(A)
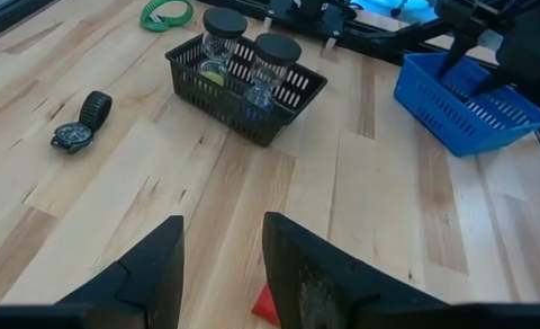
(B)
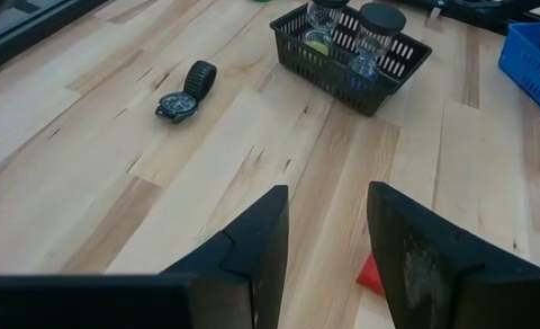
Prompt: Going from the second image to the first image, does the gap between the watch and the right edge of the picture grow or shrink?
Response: grow

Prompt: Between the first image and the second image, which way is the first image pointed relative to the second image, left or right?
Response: right

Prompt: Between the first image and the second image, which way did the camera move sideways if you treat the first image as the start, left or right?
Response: left

